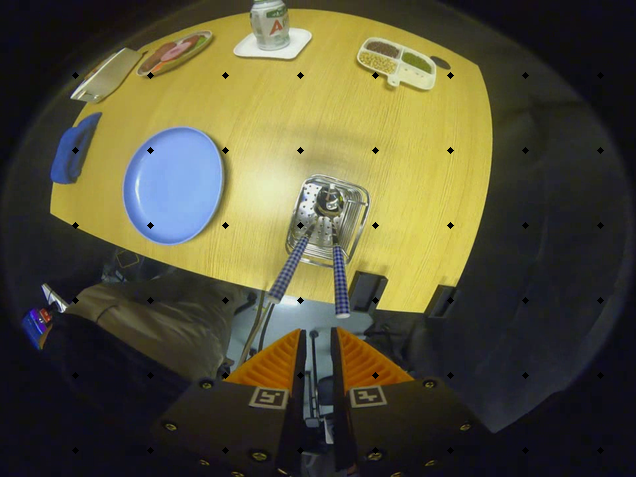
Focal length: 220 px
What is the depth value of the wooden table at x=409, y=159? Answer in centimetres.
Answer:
about 30 centimetres
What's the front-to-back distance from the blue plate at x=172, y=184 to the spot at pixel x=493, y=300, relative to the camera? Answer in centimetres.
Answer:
about 6 centimetres
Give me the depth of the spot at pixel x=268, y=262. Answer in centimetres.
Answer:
about 32 centimetres
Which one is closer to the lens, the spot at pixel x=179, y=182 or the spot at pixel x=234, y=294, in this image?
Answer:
the spot at pixel x=179, y=182
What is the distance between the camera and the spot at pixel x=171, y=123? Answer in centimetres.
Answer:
about 26 centimetres
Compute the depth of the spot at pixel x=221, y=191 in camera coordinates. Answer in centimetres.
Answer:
about 27 centimetres
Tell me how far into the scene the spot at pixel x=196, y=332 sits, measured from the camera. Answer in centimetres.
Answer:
about 36 centimetres
